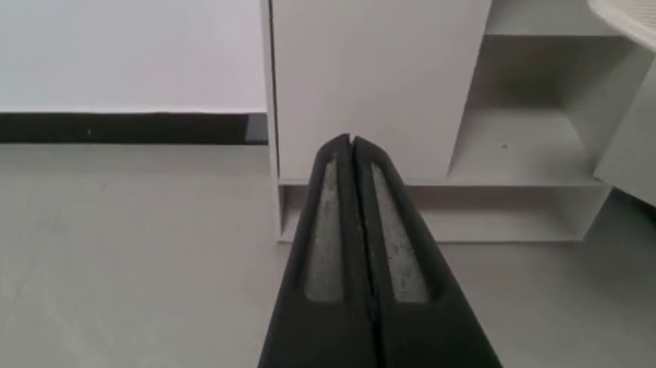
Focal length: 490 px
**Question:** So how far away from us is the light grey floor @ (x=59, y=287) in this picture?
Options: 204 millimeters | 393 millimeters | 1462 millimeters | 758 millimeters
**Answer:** 758 millimeters

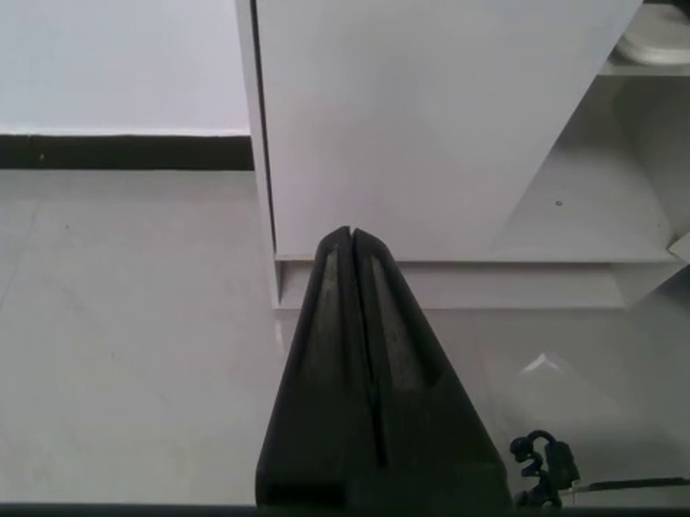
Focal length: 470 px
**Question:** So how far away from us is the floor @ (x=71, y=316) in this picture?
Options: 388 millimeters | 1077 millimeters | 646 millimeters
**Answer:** 646 millimeters

